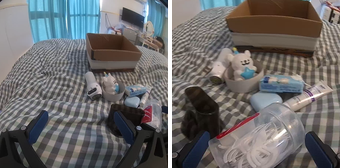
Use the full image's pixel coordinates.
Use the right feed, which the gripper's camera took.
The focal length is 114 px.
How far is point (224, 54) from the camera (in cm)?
25.6
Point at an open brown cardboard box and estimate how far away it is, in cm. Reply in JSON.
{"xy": [274, 24], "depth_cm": 20.3}
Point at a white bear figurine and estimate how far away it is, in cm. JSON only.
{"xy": [244, 63], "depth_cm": 21.8}
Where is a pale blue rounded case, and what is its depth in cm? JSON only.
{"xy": [265, 100], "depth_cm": 18.6}
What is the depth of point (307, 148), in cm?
9.4
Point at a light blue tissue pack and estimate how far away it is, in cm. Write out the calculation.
Location: (281, 83)
Edges: (259, 83), (304, 84)
Span in pixels = √((304 − 259)² + (84 − 83)²) = 45 px
Physical span ≈ 7.5 cm
Distance = focal length × physical span ÷ span in pixels = 114 × 7.5 ÷ 45 = 19.0 cm
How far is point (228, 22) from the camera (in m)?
0.214
